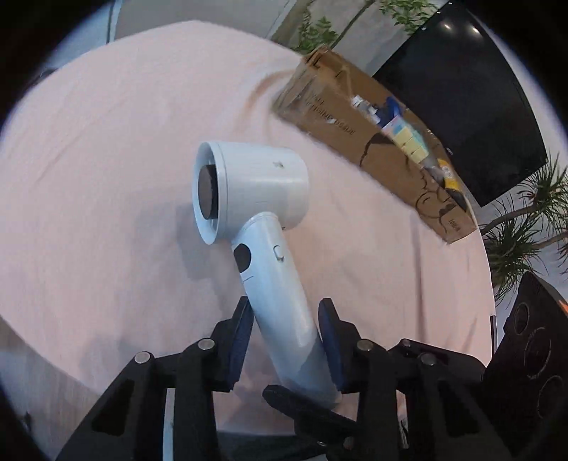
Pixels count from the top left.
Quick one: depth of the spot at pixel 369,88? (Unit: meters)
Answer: Around 0.452 meters.
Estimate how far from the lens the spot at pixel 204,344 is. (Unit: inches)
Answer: Around 3.2 inches.
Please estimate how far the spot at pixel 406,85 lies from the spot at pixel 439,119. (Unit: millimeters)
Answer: Around 229 millimeters.
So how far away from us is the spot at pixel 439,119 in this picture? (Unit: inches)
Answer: Around 27.8 inches.
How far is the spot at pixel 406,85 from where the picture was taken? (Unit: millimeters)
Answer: Around 651 millimeters.
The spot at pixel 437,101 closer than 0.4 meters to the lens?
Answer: No.
